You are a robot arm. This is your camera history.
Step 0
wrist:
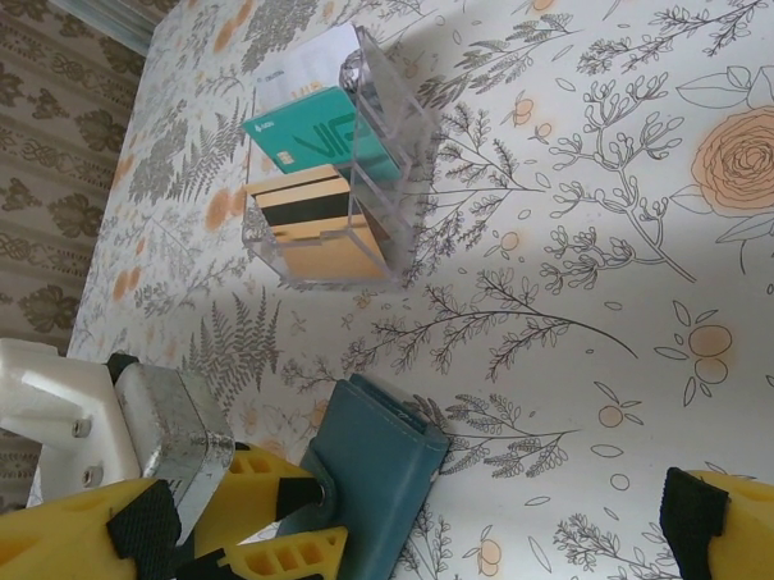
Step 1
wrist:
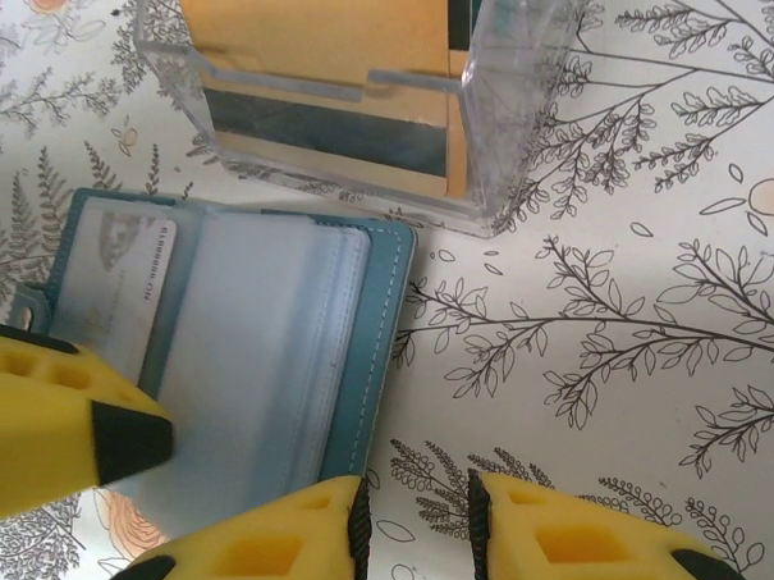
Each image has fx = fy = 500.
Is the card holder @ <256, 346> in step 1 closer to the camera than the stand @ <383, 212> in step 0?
yes
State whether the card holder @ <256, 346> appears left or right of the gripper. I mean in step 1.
left
